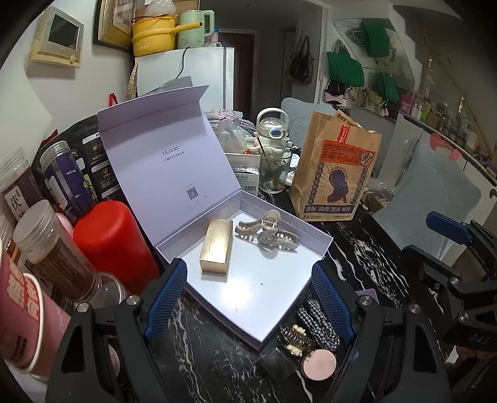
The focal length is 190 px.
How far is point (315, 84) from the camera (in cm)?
157.7
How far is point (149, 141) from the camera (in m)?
0.290
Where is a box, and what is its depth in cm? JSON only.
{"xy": [264, 291], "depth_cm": 29.5}
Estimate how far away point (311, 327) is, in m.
0.230
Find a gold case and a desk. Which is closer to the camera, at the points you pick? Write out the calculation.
Gold case: at (216, 246), depth: about 31.7 cm
Desk: at (367, 248), depth: about 37.0 cm
Comparison: 31.7 < 37.0
Closer: gold case
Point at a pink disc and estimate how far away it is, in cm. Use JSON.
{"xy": [320, 363], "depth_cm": 18.4}
